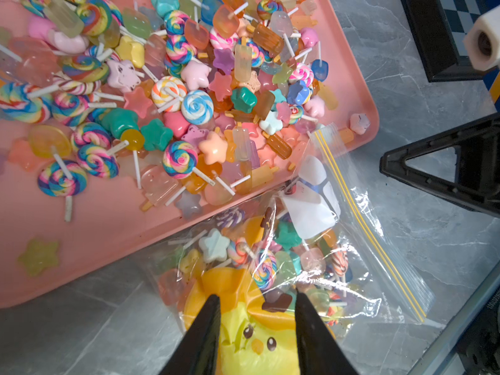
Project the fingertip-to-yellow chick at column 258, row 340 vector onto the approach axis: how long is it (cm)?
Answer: 1.1 cm.
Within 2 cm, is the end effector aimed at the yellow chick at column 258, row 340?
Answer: No.
